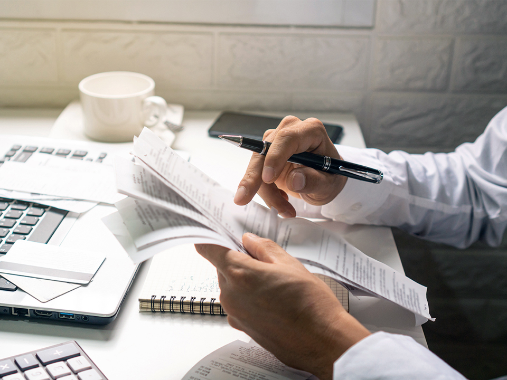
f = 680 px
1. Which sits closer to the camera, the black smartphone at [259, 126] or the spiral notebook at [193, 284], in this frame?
the spiral notebook
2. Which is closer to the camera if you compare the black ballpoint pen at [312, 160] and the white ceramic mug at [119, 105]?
the black ballpoint pen
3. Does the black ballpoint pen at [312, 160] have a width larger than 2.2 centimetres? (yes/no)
no
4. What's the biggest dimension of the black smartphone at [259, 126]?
about 14.6 centimetres
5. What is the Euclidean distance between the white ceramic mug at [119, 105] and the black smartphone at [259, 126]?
about 16.0 centimetres
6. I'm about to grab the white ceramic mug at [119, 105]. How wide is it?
about 8.8 centimetres
